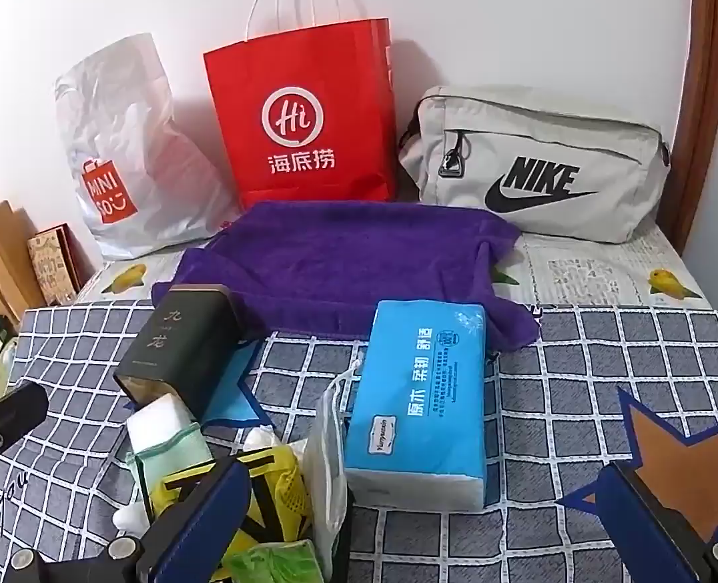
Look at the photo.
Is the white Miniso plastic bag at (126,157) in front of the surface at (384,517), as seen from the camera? No.
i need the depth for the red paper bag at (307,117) 50.1 cm or so.
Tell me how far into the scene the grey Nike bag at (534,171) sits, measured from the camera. Its depth is about 45.6 cm.
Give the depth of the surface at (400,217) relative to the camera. Roughly 52.2 cm.
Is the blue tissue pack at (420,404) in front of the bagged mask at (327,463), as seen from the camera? No.
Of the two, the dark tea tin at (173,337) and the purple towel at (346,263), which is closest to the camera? The dark tea tin is nearer the lens.
